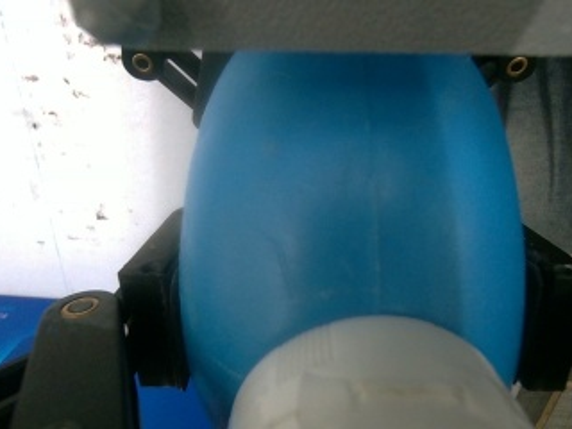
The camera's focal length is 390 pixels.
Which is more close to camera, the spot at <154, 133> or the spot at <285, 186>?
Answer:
the spot at <285, 186>
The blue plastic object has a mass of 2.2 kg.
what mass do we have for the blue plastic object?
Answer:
Its mass is 2.2 kg.
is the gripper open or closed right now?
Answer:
It's open, with the fingers spread wide on either side of the blue object.
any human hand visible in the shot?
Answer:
No, there's no human hand in view.
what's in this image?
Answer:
A close-up wrist-camera view of a smooth blue plastic object with a whitish rounded part at the bottom of the frame, between black gripper fingers.
